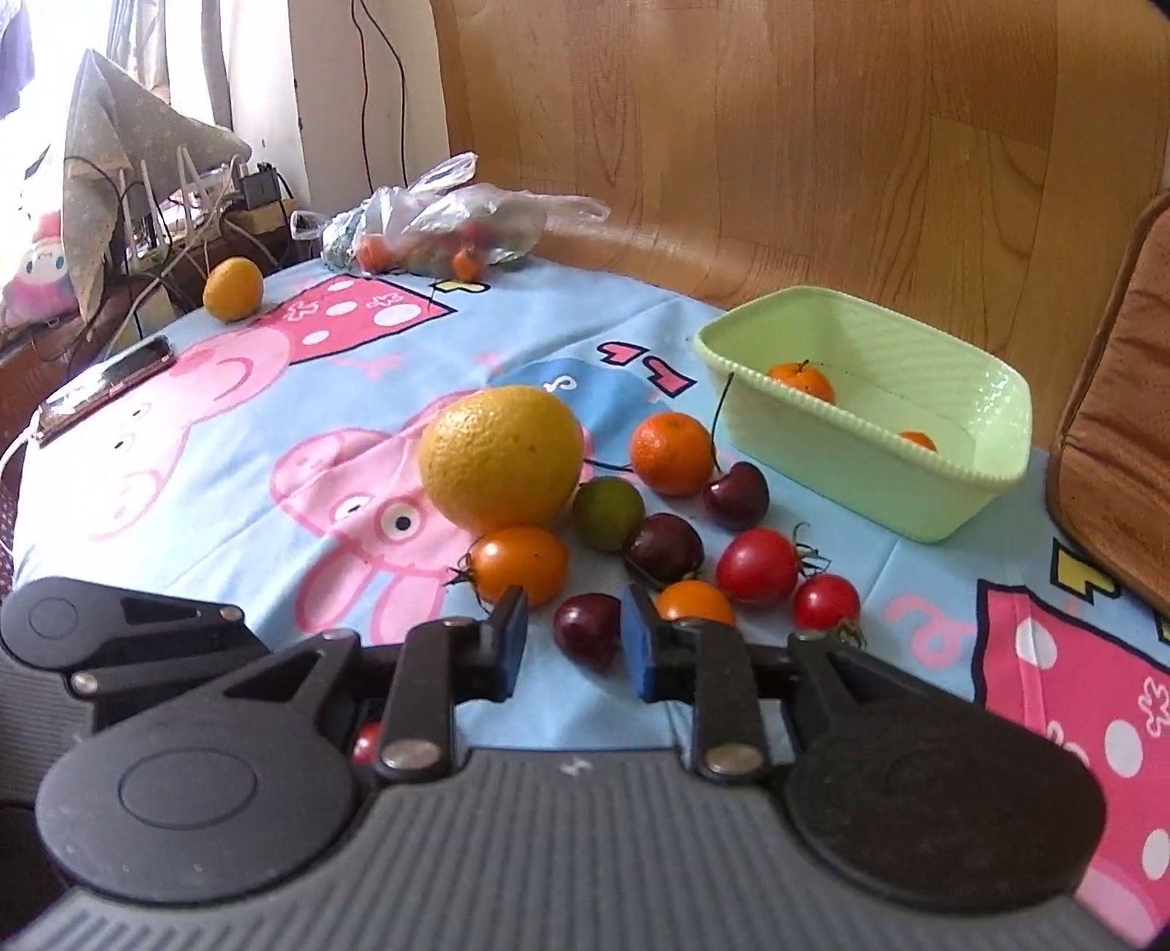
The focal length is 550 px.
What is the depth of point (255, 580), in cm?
20.8
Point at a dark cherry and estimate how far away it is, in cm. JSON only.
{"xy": [589, 631], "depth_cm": 16.9}
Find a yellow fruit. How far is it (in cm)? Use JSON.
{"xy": [232, 287], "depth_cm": 43.4}
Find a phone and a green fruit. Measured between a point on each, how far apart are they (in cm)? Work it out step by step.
Phone: at (103, 388), depth ≈ 36.1 cm
Green fruit: at (608, 513), depth ≈ 20.8 cm
Offset across the image ≈ 45.3 cm
Depth offset = 36.1 − 20.8 = 15.3 cm
Distance = √(offset across the image² + depth offset²) = √(45.3² + 15.3²) = 47.8 cm
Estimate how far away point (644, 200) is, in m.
0.49
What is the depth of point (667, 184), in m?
0.46
